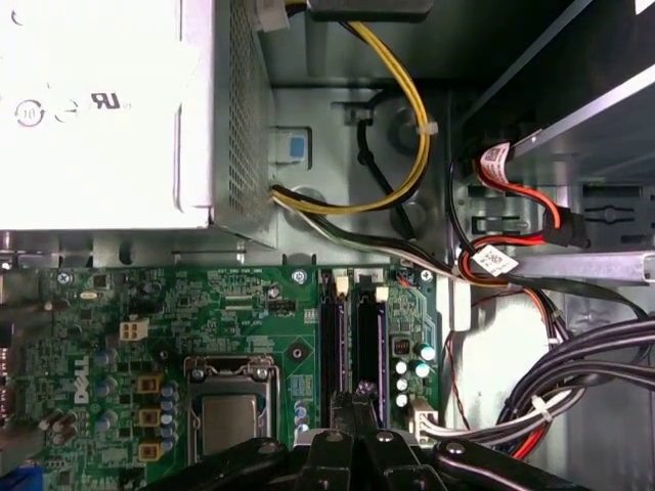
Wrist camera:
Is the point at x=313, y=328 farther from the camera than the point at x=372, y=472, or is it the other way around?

The point at x=313, y=328 lies farther out.

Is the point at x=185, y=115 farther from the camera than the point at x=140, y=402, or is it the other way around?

The point at x=140, y=402 lies farther out.

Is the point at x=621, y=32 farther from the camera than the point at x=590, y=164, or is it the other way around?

The point at x=590, y=164 lies farther out.

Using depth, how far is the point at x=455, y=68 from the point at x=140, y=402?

About 25.4 cm.

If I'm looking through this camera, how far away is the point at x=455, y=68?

Depth: 21.8 cm.

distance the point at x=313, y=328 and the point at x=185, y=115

Just about 16.1 cm.

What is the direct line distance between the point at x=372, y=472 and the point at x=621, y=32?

About 13.8 cm.

